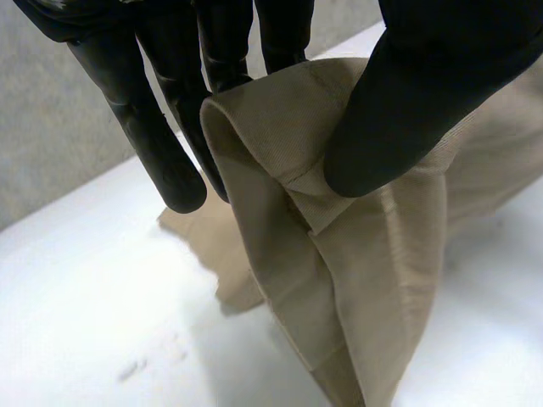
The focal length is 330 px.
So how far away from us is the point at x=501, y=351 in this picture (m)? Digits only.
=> 0.21
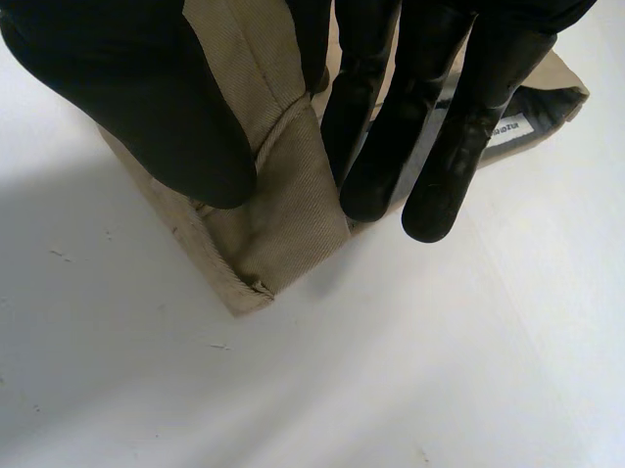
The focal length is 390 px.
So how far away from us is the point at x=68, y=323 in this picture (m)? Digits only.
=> 0.12
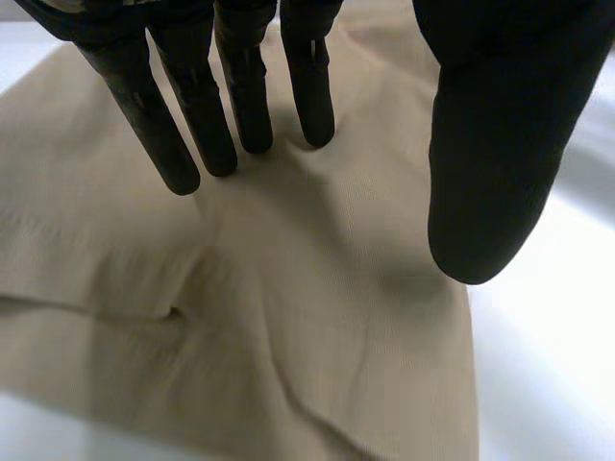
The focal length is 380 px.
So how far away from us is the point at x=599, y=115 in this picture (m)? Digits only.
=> 0.39
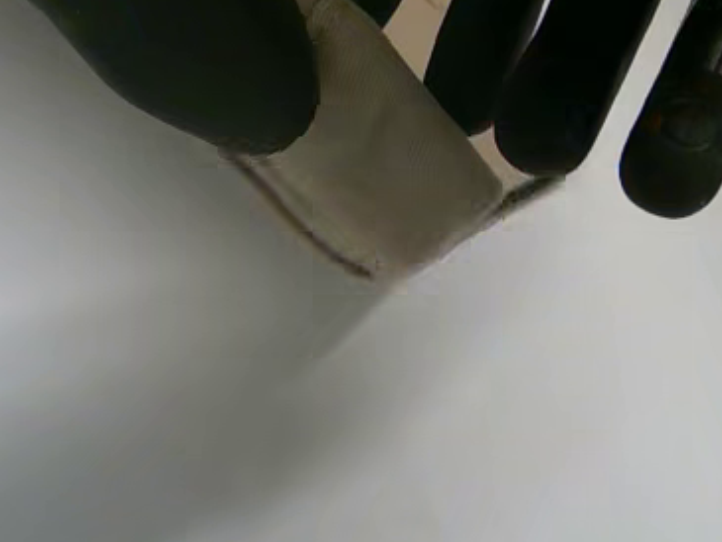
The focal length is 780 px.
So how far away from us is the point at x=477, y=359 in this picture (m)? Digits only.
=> 0.35
